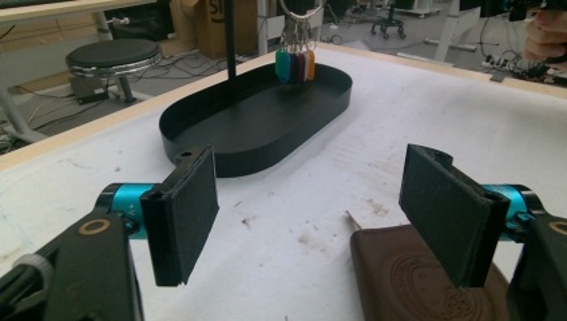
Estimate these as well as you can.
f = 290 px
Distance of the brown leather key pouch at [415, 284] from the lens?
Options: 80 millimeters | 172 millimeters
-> 172 millimeters
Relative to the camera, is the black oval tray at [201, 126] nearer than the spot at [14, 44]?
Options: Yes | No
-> Yes
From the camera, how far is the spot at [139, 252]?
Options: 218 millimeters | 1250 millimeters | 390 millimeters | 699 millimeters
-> 218 millimeters
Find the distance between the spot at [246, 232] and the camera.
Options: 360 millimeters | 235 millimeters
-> 235 millimeters
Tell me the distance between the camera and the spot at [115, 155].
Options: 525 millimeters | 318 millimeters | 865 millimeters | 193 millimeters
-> 318 millimeters
